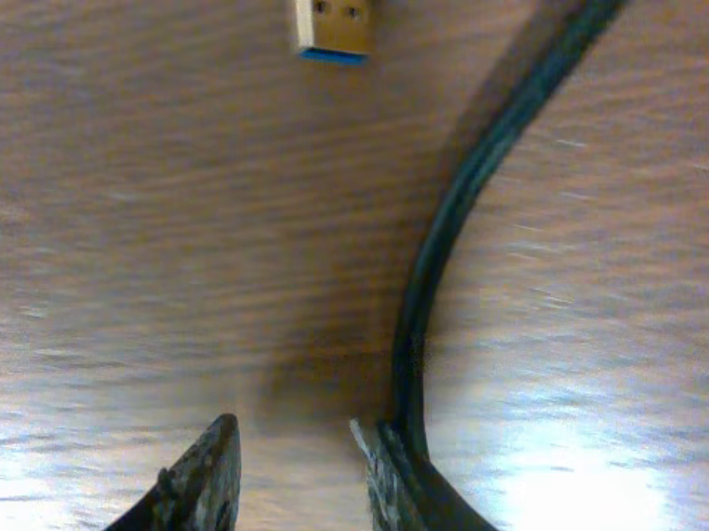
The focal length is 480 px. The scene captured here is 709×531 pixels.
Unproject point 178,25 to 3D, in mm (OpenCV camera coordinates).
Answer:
(-33, -45, 88)

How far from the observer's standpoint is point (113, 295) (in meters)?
0.098

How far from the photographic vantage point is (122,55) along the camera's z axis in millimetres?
89

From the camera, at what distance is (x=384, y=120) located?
0.088 metres

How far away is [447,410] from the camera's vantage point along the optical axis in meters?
0.097

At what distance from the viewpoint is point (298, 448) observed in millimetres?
101

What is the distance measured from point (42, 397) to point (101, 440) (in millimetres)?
17

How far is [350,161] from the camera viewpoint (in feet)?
0.294

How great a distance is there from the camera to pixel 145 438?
0.104 metres

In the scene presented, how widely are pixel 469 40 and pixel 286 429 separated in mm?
83

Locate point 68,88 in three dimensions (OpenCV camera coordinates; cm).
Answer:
(-5.8, -3.6, 9.1)

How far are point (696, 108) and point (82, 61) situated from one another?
0.111 m

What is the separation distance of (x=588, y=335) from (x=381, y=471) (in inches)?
1.79

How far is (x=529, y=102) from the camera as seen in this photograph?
0.278 ft

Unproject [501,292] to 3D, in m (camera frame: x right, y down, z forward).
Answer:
(0.027, 0.005, 0.092)

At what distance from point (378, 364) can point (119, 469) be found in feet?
0.215

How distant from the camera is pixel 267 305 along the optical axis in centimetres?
9.6

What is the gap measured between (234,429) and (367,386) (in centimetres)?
2.7
